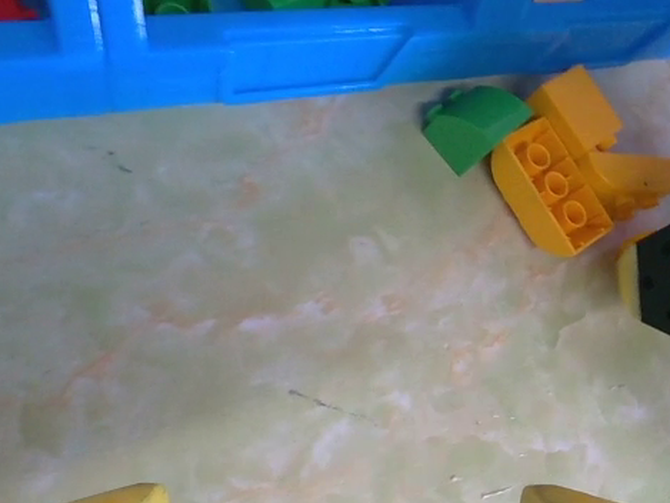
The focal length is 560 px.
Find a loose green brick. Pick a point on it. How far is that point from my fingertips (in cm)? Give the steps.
Where the fingertips would meet: at (343, 478), depth ≈ 9.5 cm
Loose green brick: at (476, 125), depth ≈ 24.9 cm
Forward = object depth - fingertip depth = 24.9 - 9.5 = 15.4 cm
Right of the fingertips ≈ 6.1 cm
Down from the fingertips ≈ -10.9 cm
Straight-line distance = sqrt(forward^2 + right^2 + down^2) = sqrt(15.4^2 + 6.1^2 + (-10.9)^2) = 19.8 cm
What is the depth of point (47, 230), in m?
0.207
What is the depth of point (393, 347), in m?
0.241
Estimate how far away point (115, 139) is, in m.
0.223
